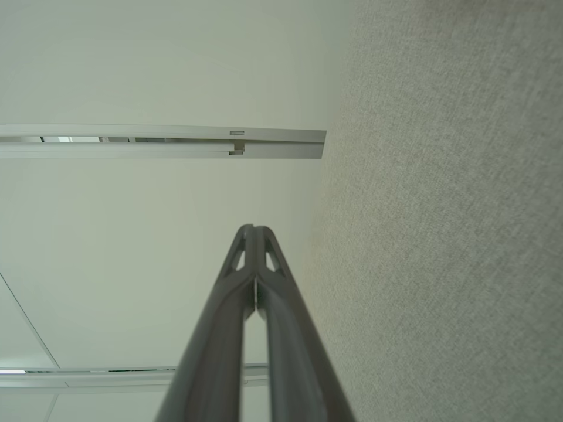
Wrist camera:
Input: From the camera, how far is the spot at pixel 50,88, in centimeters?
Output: From the viewpoint of this photo, the spot at pixel 50,88 is 48.4 cm away.
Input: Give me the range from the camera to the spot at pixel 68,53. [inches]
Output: The estimated depth of the spot at pixel 68,53 from the camera is 18.4 in.
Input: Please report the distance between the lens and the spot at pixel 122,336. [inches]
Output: From the lens, the spot at pixel 122,336 is about 33.0 in away.
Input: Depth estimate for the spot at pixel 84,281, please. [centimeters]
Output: Seen from the camera, the spot at pixel 84,281 lies at a depth of 71.5 cm.
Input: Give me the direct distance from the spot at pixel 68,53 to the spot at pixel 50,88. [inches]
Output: The actual distance between the spot at pixel 68,53 and the spot at pixel 50,88 is close to 3.0 in.
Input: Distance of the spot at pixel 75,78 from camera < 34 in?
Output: yes
